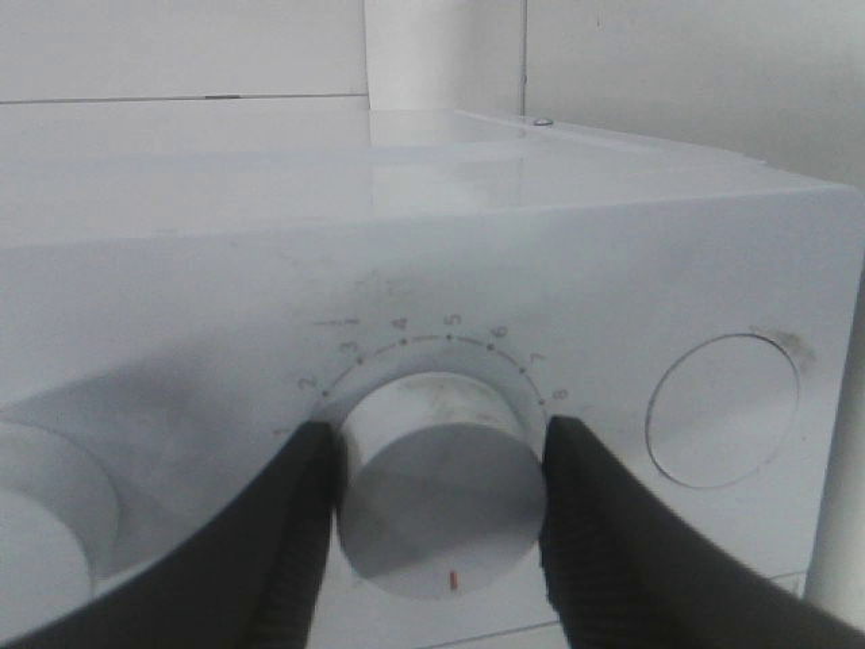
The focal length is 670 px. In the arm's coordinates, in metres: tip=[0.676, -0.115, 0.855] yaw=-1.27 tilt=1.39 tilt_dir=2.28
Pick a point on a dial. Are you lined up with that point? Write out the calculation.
Dial: at (441, 495)
Going straight down, the gripper lands at: (433, 473)
Gap right in the picture ≈ 0.008 m
Gap up in the picture ≈ 0.007 m (measured in the arm's xy plane; from this camera angle, the point appears below the landing spot)
Picture right, in the arm's axes = (cos(yaw), sin(yaw)) = (cos(-1.27), sin(-1.27)) = (0.296, -0.955)
Picture up, in the arm's axes = (-sin(yaw), cos(yaw)) = (0.955, 0.296)
Move = gap right × picture right + gap up × picture up = 0.008 × (0.296, -0.955) + 0.007 × (0.955, 0.296) = (0.009, -0.006) m
Target = tip + move = (0.676, -0.115) + (0.009, -0.006) = (0.685, -0.121) m
Distance to move = √(0.009² + (-0.006)²) = 0.011 m
Lined up (within 0.02 m)? 0.011 < 0.02, so yes
